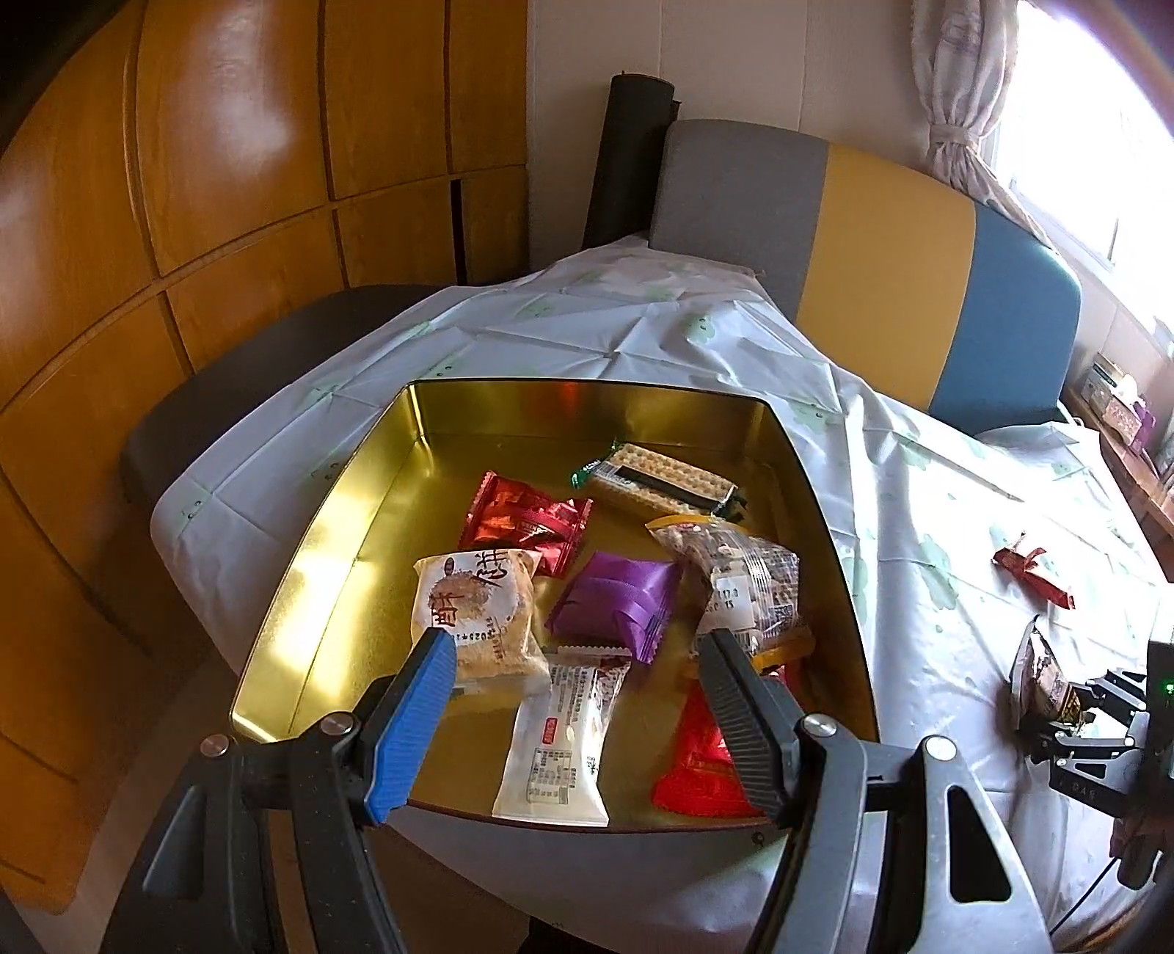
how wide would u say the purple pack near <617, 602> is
54 mm.

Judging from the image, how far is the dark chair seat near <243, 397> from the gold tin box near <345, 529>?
350 mm.

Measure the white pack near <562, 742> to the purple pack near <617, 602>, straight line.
68 mm.

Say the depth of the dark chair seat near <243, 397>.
425 mm.

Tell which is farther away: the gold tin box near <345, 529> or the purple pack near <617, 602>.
The gold tin box.

